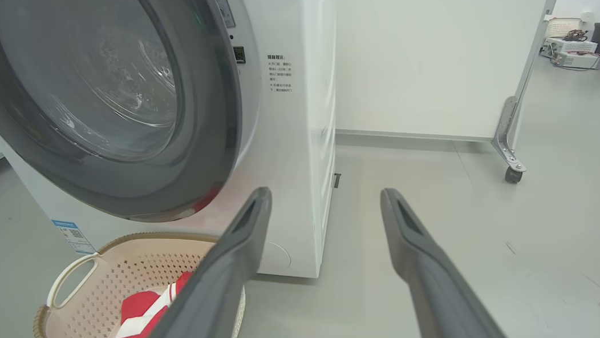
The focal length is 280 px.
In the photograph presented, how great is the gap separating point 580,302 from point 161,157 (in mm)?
792

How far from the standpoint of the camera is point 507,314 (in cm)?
49.4

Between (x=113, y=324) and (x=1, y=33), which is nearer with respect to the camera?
(x=1, y=33)

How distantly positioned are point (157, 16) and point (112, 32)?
17.8 cm

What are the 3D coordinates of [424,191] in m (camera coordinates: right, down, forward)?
(0.364, 0.066, 0.812)

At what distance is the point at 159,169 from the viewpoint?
40.5 centimetres

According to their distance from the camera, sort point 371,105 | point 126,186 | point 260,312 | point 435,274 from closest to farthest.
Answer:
point 435,274, point 126,186, point 260,312, point 371,105

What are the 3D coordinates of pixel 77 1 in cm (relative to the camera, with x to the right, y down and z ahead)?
(-30.1, -22.7, 37.8)

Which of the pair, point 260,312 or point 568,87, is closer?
point 260,312

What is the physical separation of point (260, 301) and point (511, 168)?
0.804 m

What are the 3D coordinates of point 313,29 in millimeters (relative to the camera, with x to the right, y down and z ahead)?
(15, -160, 321)

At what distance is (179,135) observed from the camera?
35.8 cm

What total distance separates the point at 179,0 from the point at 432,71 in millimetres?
795

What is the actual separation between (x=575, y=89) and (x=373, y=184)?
5.417 ft

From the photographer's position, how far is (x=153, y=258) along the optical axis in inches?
21.39

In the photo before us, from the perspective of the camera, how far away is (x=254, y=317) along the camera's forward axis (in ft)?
1.708

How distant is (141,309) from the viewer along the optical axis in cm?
50.1

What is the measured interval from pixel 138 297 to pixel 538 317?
2.441 feet

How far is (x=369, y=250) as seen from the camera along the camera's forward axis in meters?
0.639

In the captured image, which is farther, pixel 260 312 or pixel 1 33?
pixel 260 312

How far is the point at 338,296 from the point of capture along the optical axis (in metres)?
0.548

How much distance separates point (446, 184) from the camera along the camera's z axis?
2.744 ft

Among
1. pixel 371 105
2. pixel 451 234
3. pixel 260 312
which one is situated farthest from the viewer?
pixel 371 105
